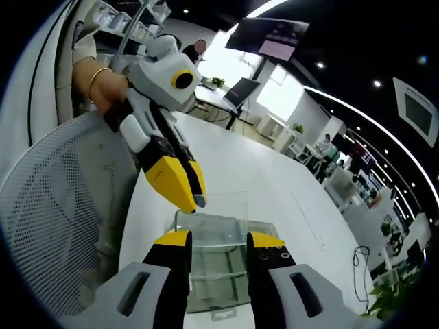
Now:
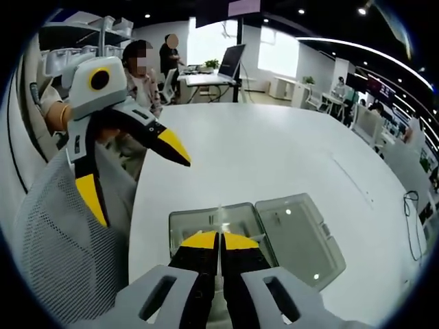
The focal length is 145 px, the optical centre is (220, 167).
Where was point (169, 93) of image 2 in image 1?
hidden
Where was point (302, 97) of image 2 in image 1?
[285, 142]
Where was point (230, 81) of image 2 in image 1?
[233, 110]
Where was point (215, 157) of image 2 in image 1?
[207, 175]
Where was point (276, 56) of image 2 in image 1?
[277, 96]
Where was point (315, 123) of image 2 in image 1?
[291, 170]
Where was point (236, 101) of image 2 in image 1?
[228, 128]
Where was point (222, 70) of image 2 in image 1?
[229, 96]
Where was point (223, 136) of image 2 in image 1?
[216, 159]
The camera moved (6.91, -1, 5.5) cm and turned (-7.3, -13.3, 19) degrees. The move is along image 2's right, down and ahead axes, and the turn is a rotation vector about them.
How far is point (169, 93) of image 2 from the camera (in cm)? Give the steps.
Match in image 1: hidden, so can't triangulate
Depth by eye ≈ 206.5 cm
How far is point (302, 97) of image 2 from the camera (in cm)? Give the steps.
Match in image 1: (285, 142)
Lens distortion: too large to triangulate
Depth by eye ≈ 281.4 cm
